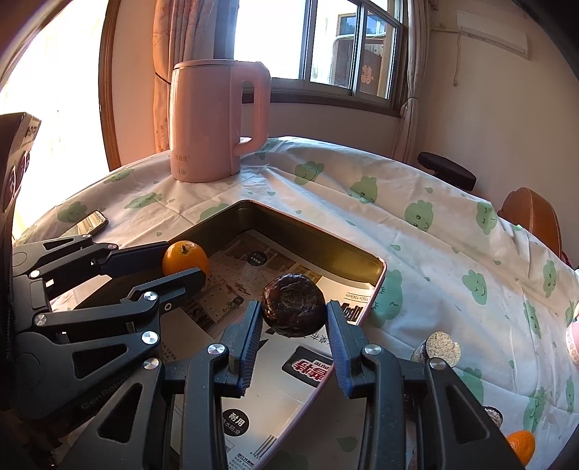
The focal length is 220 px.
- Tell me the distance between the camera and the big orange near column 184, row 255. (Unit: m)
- 0.133m
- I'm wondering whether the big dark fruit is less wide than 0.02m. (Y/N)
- N
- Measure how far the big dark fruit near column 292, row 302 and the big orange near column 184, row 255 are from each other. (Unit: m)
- 0.078m
